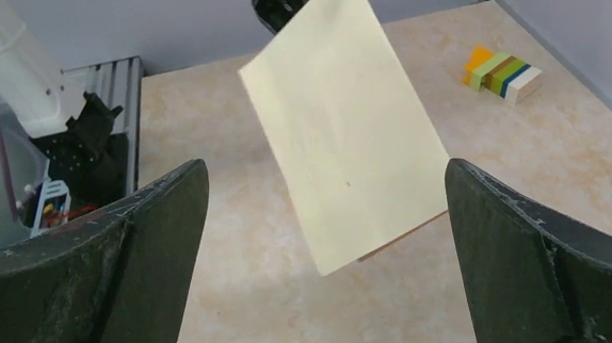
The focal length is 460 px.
Do you know how far the fingertips are from the pale sheet at (359, 150)?
A: 24mm B: 37mm C: 86mm D: 56mm

C: 86mm

